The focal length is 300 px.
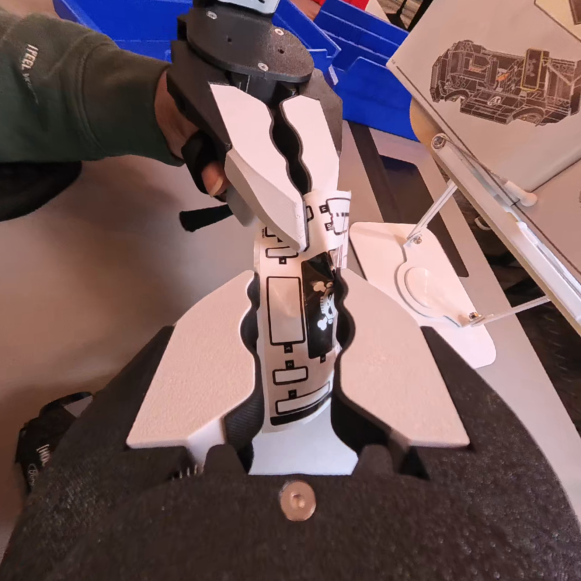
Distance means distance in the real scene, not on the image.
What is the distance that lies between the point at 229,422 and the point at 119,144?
0.258 meters

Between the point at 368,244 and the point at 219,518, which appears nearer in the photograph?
the point at 219,518

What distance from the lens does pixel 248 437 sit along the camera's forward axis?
0.077m

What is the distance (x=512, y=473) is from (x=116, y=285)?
289 mm

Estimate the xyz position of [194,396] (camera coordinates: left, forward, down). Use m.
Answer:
(0.023, 0.072, 0.026)

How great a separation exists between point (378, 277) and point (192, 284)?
0.748 feet

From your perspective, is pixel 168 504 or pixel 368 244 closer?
pixel 168 504

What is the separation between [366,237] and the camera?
0.411 m

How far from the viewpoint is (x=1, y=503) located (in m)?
0.181

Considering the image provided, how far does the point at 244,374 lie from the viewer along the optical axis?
0.255ft

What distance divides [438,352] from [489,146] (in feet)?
0.788

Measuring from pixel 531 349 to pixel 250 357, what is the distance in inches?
19.83

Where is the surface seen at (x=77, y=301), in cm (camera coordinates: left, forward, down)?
(17.3, 24.8, 0.9)

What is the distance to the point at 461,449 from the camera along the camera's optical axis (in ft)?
0.196

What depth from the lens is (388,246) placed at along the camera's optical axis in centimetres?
41.8

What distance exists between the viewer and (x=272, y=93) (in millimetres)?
173

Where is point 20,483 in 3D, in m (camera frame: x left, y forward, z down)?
(0.166, 0.187, 0.119)

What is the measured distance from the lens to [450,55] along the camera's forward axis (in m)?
0.253

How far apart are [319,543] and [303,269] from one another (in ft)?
0.356

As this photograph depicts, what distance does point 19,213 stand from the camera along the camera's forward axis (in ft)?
0.861
